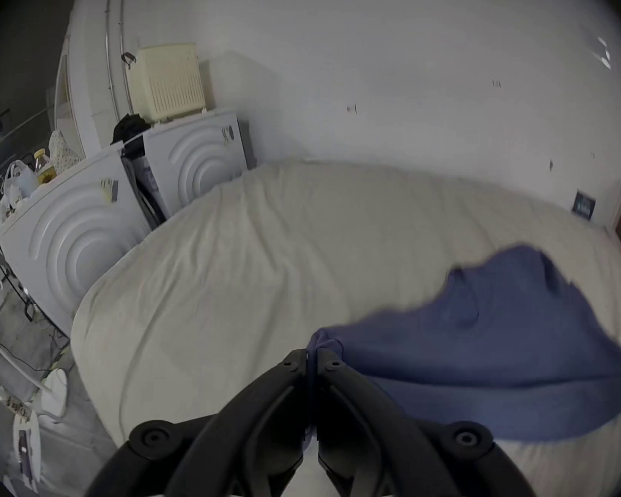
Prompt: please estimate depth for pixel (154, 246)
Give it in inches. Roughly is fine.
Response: 20 inches.

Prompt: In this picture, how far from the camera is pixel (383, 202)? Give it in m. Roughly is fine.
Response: 0.57 metres.

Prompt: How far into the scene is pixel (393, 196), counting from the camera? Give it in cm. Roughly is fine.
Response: 60 centimetres.

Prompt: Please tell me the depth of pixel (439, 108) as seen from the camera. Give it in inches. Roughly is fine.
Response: 27 inches.

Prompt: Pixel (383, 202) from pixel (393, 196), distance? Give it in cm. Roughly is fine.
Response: 6 centimetres.

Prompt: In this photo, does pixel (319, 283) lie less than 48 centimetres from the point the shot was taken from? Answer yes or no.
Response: Yes.

